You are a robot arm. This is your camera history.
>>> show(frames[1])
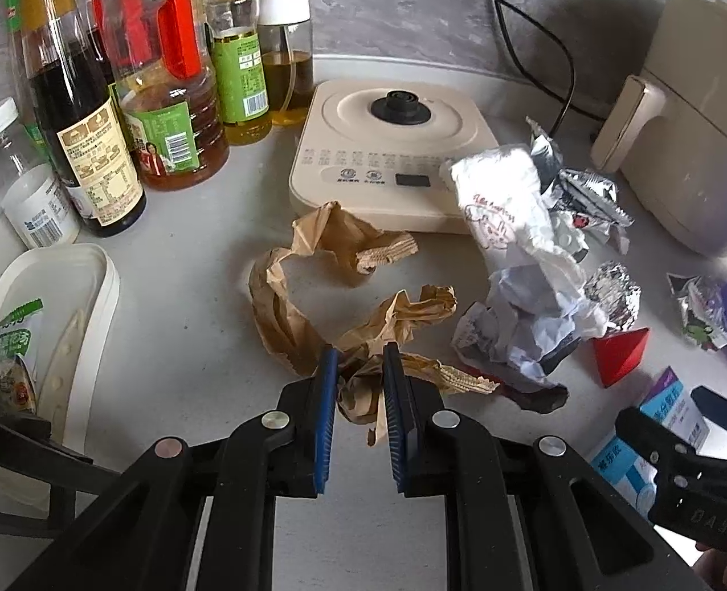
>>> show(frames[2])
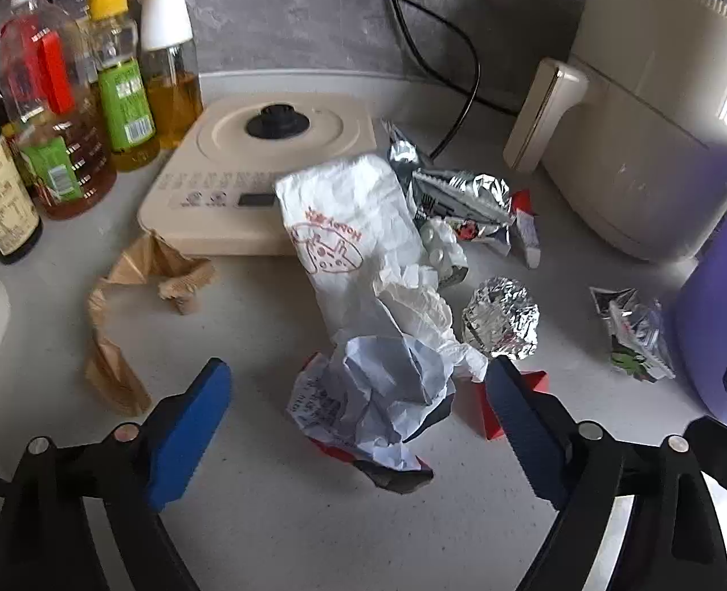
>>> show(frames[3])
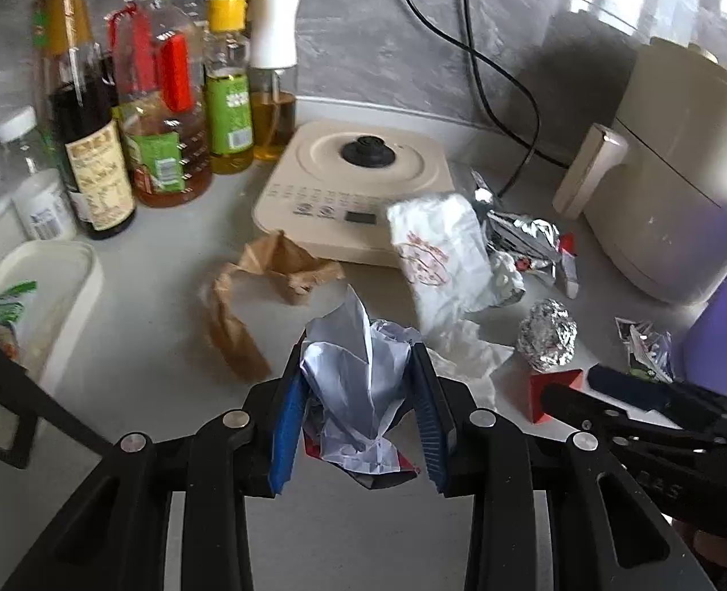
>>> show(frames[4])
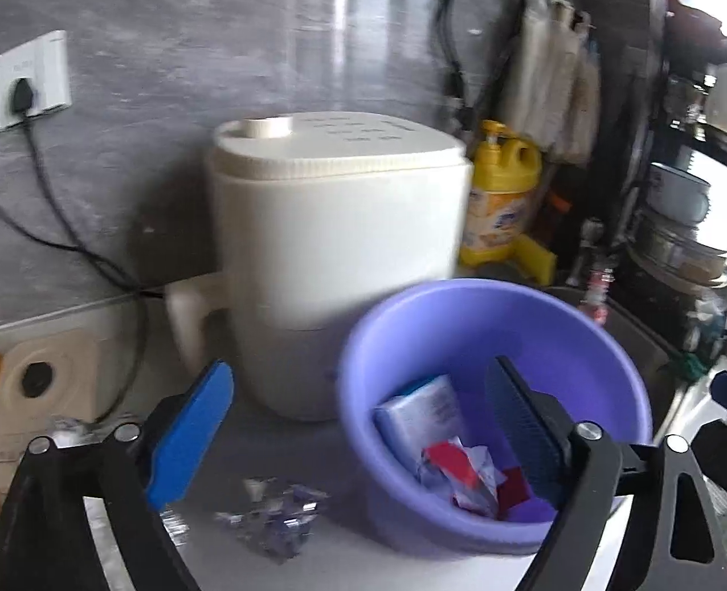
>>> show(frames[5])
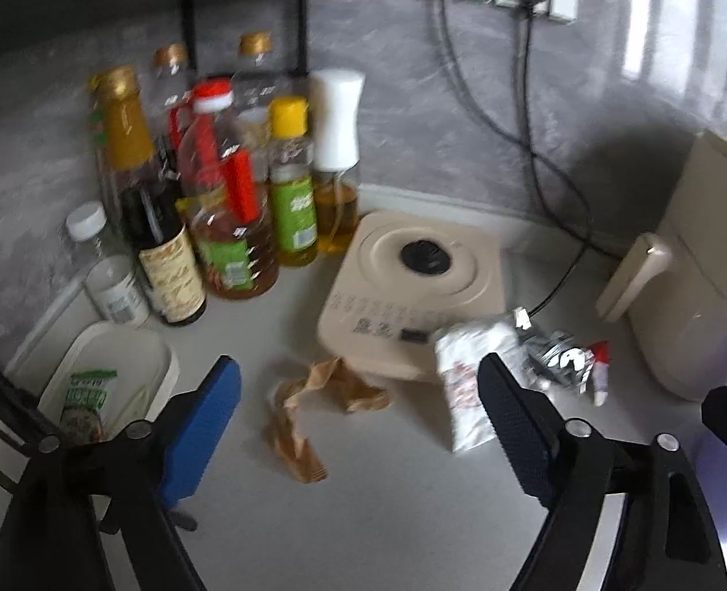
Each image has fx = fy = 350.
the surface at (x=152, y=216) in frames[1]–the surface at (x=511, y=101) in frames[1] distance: 40.3 cm
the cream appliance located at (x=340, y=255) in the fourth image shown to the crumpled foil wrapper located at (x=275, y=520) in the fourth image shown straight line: 19.9 cm
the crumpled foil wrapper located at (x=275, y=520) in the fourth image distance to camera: 21.4 cm
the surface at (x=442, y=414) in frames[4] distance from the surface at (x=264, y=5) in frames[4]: 43.9 cm
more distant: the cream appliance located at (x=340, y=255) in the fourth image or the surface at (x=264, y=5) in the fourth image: the surface at (x=264, y=5) in the fourth image
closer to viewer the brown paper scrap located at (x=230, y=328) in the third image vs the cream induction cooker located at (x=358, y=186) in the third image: the brown paper scrap
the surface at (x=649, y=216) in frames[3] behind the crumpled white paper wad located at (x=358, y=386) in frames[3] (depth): 15.5 cm
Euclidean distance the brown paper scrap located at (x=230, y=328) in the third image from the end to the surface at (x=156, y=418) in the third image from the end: 7.3 cm
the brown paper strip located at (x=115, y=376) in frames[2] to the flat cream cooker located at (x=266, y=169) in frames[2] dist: 17.1 cm
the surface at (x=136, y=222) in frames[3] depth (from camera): 27.2 cm
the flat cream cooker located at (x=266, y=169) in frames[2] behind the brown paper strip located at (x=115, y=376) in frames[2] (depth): 8.9 cm
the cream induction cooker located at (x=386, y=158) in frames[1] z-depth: 24.4 cm
